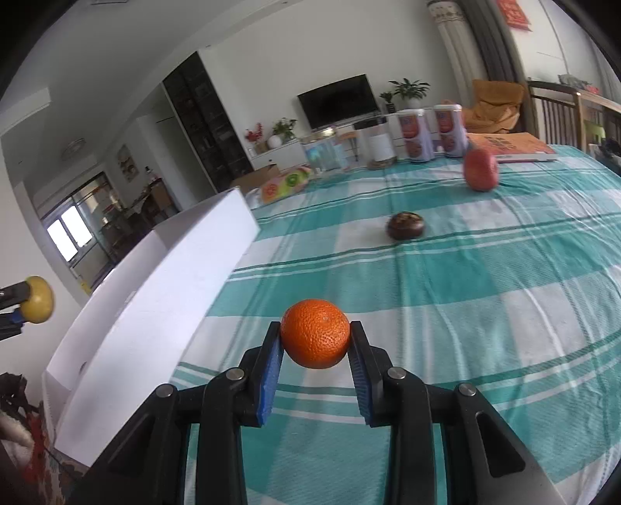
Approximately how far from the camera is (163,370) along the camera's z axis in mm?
224

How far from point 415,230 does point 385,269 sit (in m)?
0.06

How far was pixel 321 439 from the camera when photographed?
0.14 m

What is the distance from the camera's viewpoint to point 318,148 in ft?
1.61

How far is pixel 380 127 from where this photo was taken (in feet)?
1.44

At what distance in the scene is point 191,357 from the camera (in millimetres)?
247

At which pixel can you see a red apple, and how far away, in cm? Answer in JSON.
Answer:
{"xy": [480, 170], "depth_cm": 26.1}

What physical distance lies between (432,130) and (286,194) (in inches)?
14.79

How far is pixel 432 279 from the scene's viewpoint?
21.1cm

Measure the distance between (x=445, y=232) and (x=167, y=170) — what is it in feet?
15.09

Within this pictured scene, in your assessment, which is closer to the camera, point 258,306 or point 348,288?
point 348,288

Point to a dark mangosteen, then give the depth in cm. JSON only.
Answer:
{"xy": [406, 225], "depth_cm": 25.7}

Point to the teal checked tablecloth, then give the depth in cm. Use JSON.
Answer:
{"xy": [466, 291], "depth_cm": 18.3}

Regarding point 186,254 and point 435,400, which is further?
point 186,254

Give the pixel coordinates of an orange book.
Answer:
[512,146]

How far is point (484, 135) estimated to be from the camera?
0.40 meters

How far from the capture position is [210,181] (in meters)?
3.18

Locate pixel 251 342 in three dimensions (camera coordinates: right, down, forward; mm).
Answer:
(-66, 79, 236)

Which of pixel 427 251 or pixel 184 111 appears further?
pixel 184 111

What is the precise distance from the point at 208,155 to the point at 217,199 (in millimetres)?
3217

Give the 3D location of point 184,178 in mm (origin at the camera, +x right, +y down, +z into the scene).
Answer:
(-2456, -1674, 3821)
